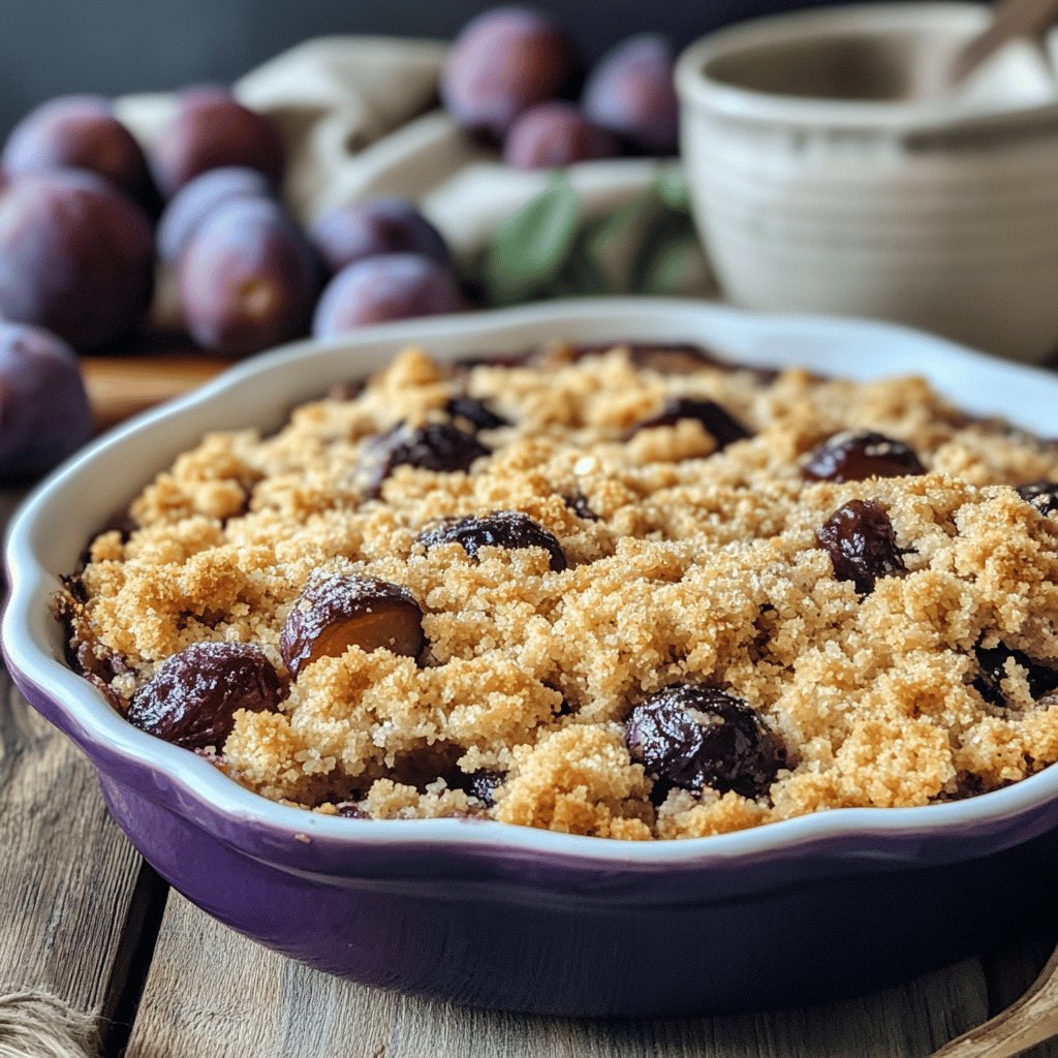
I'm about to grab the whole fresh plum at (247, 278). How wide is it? 4.6 cm
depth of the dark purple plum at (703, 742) 47.7 cm
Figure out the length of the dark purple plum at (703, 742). 3.5 cm
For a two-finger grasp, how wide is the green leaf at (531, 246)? 2.6 cm
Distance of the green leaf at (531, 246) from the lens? 73.2 cm
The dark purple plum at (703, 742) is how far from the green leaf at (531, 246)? 29.5 cm
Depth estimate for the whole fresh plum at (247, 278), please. 69.6 cm
